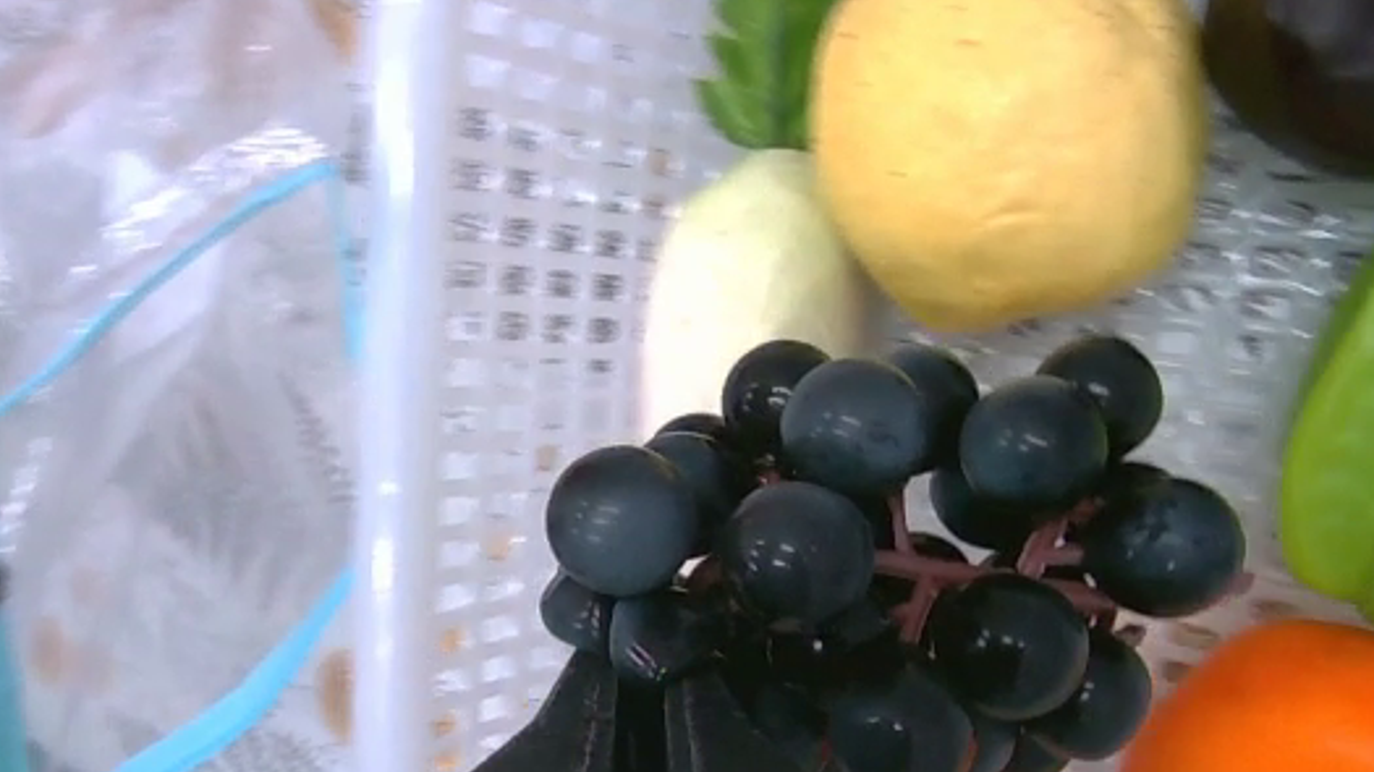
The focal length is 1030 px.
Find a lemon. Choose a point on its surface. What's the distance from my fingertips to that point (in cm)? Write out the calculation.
Where the fingertips would meet: at (645, 665), depth ≈ 14.9 cm
Lemon: at (1006, 77), depth ≈ 17.1 cm
Ahead = object depth − fingertip depth = 17.1 − 14.9 = 2.2 cm
Right of the fingertips ≈ 6.0 cm
Down from the fingertips ≈ -9.5 cm
Distance = √(ahead² + right² + down²) = √(2.2² + 6.0² + (-9.5)²) = 11.4 cm
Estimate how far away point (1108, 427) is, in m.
0.13
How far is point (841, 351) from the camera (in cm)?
22.8
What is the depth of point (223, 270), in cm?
39.1
